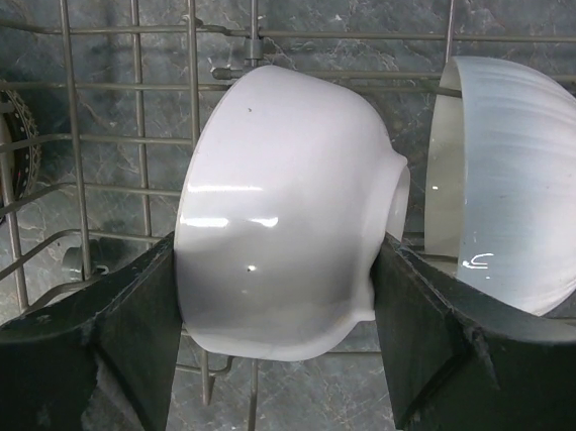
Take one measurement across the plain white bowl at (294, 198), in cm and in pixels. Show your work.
True size ≈ 9.1 cm
Edge pixels: (247, 357), (331, 84)
Apparent size = √((331 - 247)² + (357 - 84)²) = 286 px
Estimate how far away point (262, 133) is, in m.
0.124
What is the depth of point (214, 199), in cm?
11.9
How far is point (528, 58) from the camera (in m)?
0.276
